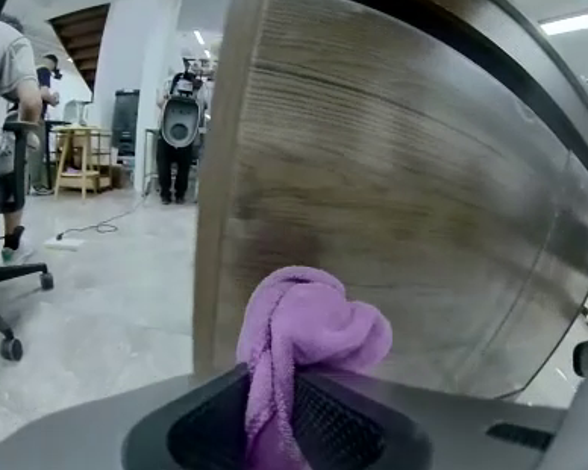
point x=338, y=172 camera depth (inches): 5.8
the cabinet door at pixel x=409, y=200 z-depth (inches): 6.4
3D dist point x=85, y=340 to the cabinet door at pixel x=409, y=200 (inches): 33.0
distance from camera to the cabinet doors at pixel x=409, y=169 (inches): 6.1
viewer distance to point x=262, y=276 (inches): 6.5
which farther point x=85, y=340 or point x=346, y=422: point x=85, y=340
depth at point x=71, y=340 (inches): 17.9
